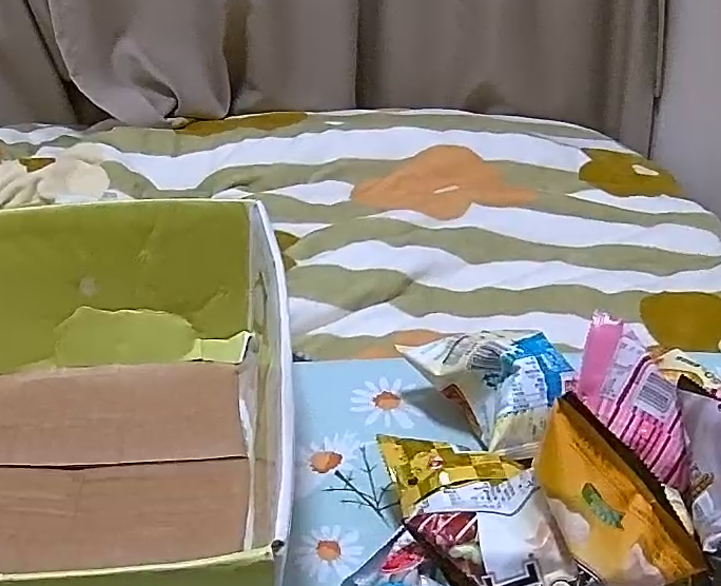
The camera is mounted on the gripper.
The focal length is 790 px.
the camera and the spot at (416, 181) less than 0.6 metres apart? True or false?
false
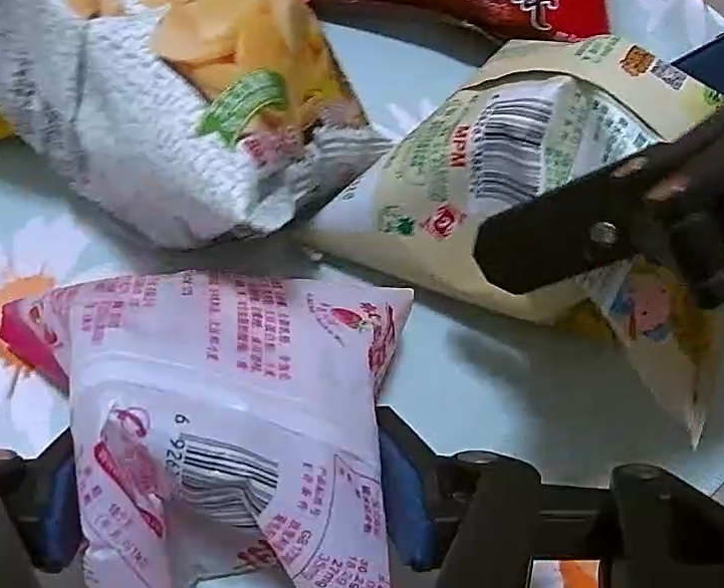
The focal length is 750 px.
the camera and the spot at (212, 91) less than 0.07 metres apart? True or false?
false
